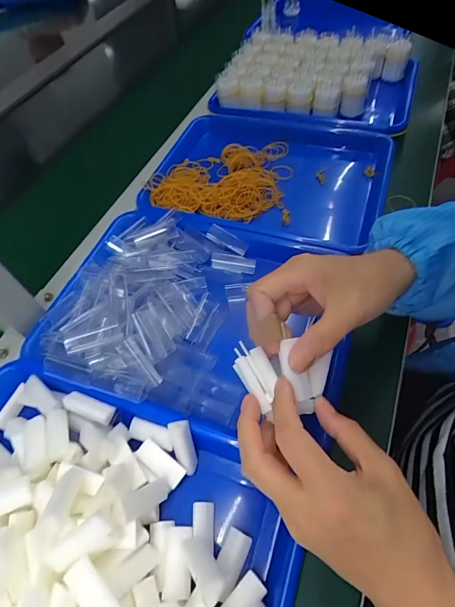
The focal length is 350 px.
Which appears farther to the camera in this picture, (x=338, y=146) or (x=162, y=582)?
(x=338, y=146)

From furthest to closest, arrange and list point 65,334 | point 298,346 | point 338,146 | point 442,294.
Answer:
point 338,146
point 65,334
point 442,294
point 298,346

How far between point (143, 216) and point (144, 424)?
0.866ft

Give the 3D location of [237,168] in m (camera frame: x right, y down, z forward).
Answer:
(0.016, -0.208, 0.547)

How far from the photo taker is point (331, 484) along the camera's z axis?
206 mm

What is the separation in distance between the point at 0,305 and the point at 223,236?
25.8 cm

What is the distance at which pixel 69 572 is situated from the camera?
239 mm

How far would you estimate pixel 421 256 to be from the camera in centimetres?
27.7

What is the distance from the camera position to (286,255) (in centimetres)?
44.1

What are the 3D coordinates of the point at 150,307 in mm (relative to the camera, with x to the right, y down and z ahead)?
(-83, 4, 379)

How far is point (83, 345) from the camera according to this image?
0.35m

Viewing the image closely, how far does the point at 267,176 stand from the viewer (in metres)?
0.53

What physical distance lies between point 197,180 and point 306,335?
363 mm

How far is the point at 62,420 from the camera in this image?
13.07 inches

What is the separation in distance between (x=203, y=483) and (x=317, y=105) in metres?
0.57

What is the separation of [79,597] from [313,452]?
18.0 cm

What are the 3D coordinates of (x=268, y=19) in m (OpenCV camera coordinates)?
(0.089, -0.608, 0.757)

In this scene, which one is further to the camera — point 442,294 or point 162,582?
point 442,294

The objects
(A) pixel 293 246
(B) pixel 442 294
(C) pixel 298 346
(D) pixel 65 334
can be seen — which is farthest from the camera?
(A) pixel 293 246

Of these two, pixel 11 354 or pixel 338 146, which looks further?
pixel 338 146

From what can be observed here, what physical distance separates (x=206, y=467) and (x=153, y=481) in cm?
5.0

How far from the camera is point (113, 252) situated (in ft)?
1.43

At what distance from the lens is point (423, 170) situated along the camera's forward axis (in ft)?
2.58
